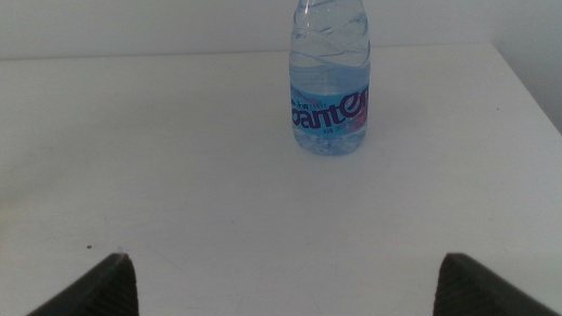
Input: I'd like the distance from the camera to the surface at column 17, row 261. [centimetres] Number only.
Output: 33.5
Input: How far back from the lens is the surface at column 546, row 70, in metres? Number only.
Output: 0.609
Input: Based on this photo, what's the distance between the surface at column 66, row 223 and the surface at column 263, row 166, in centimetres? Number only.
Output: 16.0
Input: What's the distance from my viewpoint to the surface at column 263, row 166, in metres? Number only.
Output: 0.416
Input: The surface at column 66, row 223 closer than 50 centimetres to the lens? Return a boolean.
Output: true
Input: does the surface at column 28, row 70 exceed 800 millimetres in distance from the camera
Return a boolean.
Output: false
